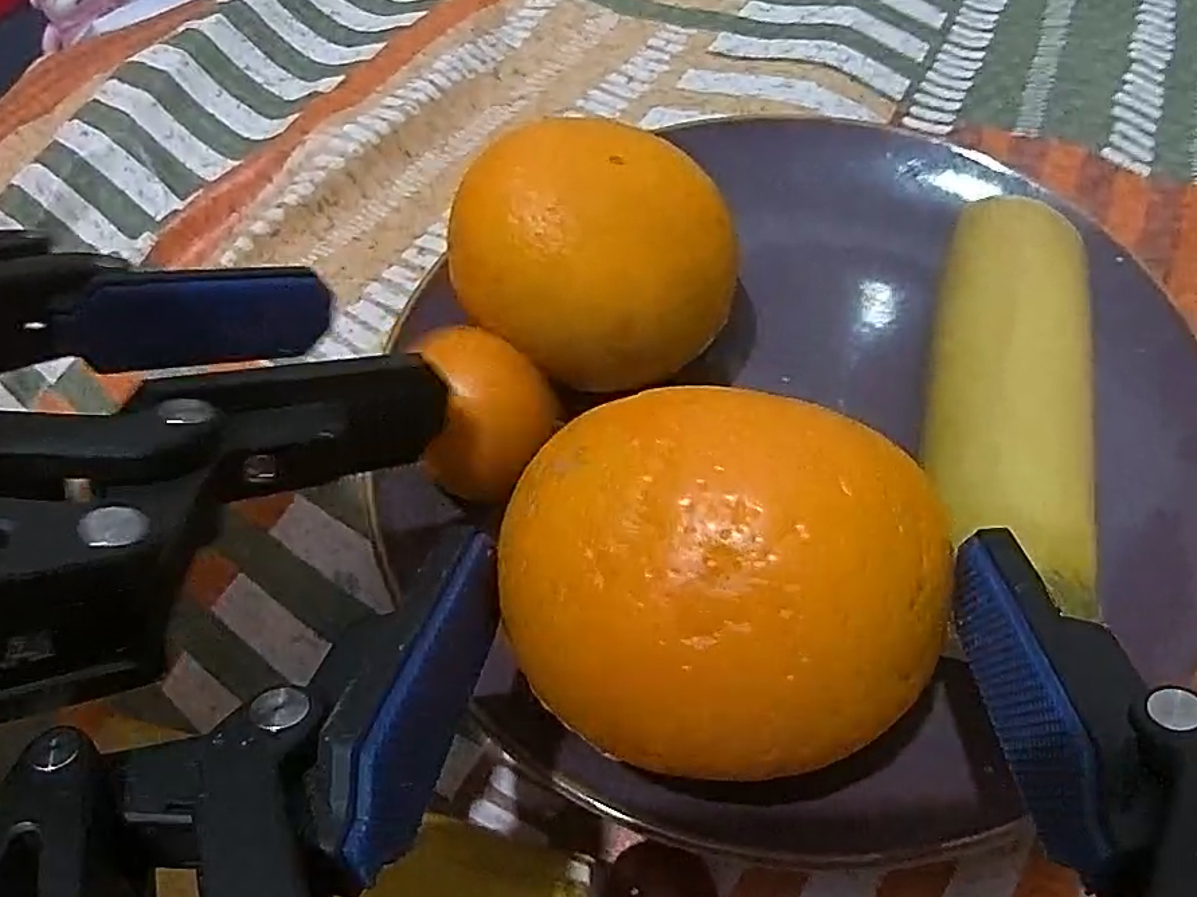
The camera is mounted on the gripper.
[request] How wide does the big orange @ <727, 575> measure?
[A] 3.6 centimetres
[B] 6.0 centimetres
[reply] B
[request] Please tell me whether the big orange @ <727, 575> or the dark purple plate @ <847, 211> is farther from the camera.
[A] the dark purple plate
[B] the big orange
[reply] A
